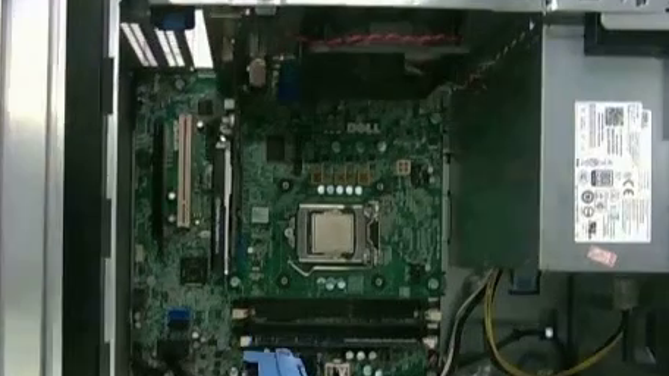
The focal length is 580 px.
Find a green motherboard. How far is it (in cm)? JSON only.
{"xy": [283, 204], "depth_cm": 46.4}
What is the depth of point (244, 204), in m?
0.464
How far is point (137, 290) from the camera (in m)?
0.461
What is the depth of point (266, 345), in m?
0.453
